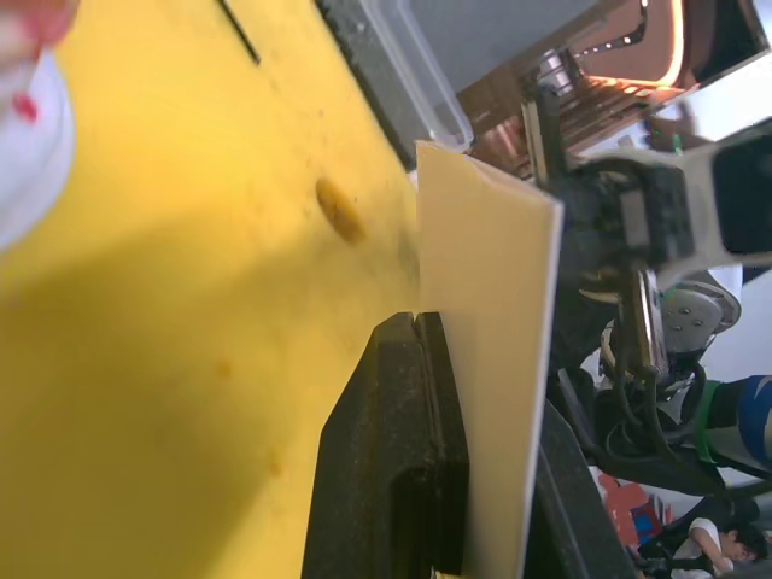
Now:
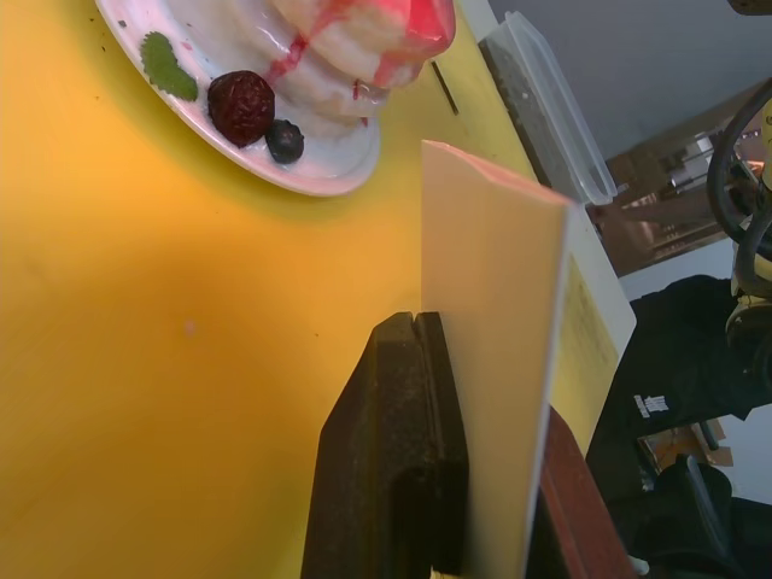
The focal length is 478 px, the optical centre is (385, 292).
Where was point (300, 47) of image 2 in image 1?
out of view
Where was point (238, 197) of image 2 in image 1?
out of view
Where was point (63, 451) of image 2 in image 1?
out of view
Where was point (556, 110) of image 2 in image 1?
[397, 45]
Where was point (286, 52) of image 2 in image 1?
out of view
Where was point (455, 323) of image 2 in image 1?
on the gripper
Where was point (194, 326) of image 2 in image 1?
out of view
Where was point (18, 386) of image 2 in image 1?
out of view
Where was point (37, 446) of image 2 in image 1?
out of view
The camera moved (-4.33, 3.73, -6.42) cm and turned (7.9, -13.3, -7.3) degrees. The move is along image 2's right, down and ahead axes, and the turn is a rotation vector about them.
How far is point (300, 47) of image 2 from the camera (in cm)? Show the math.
Match in image 1: out of view, so can't triangulate
Estimated depth ≈ 14.0 cm
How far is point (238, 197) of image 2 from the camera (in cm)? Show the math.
Match in image 1: out of view, so can't triangulate
Estimated depth ≈ 15.3 cm
